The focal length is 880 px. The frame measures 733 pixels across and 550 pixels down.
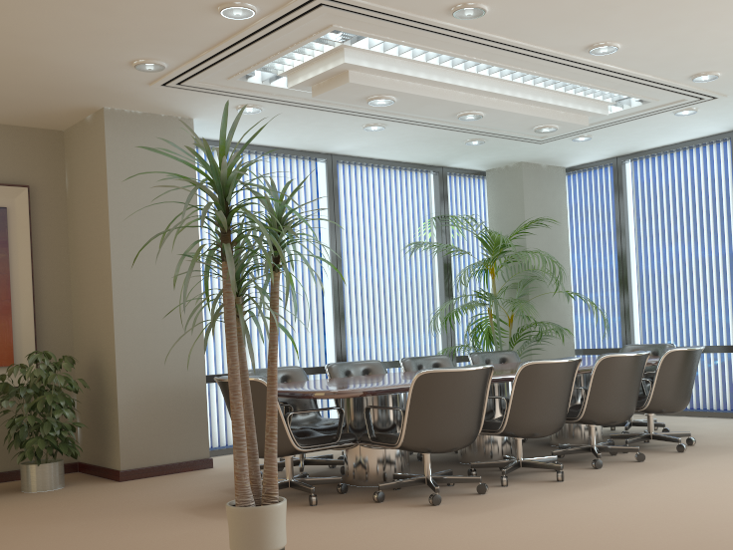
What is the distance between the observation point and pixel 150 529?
518 centimetres

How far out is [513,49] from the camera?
620cm

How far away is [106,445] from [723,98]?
6.14 metres

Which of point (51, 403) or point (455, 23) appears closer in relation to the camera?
point (455, 23)

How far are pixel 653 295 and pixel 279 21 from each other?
625cm

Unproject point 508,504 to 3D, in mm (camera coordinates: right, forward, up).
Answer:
(870, 5282, -1408)

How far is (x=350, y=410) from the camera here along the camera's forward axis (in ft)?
20.7

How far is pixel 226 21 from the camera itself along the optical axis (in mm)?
5518

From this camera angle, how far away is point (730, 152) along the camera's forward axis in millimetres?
9284

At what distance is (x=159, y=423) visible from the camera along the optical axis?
7.37 m

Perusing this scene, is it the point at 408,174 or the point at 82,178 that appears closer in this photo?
the point at 82,178

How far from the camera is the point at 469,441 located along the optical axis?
5.61 metres

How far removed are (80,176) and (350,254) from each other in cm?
305

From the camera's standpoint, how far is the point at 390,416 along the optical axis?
6.26m

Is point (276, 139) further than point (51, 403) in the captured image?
Yes

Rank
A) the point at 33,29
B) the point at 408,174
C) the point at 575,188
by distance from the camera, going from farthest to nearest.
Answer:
the point at 575,188, the point at 408,174, the point at 33,29

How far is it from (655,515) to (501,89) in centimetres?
366

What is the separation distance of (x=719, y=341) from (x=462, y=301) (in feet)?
9.83

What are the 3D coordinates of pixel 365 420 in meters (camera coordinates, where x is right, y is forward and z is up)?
(-0.01, 6.25, -1.05)

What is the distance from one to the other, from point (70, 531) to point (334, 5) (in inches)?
137

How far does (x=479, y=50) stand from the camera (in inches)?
246

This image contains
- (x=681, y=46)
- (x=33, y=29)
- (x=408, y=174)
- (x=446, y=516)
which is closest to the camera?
(x=446, y=516)

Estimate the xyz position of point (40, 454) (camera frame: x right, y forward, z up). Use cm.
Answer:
(-251, 684, -139)
